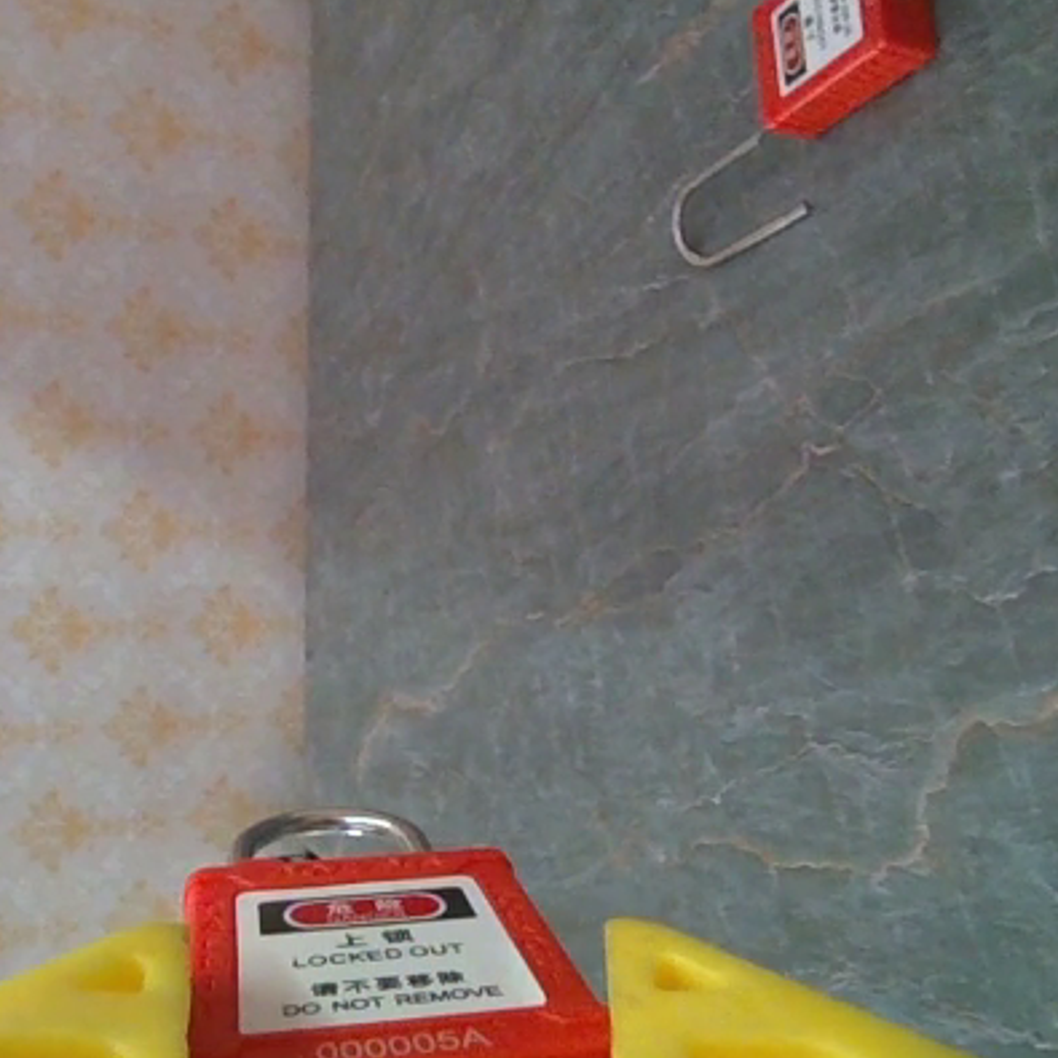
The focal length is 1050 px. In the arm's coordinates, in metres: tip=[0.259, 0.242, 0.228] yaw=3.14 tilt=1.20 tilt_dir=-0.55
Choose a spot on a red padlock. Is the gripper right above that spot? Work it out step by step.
Red padlock: pixel (395, 1019)
Where the gripper would land: (414, 979)
Gap right in the picture ≈ 0.005 m
Gap up in the picture ≈ -0.001 m
Picture right, in the arm's axes = (cos(yaw), sin(yaw)) = (cos(3.14), sin(3.14)) = (-1.000, 0.002)
Picture up, in the arm's axes = (-sin(yaw), cos(yaw)) = (-0.002, -1.000)
Move = gap right · picture right + gap up · picture up = 0.005 · (-1.000, 0.002) + (-0.001) · (-0.002, -1.000) = (-0.005, 0.001) m
Goal = tip + move = (0.259, 0.242) + (-0.005, 0.001) = (0.254, 0.243) m
Distance to move = √((-0.005)² + 0.001²) = 0.005 m
Lined up (within 0.02 m)? 0.005 < 0.02, so yes
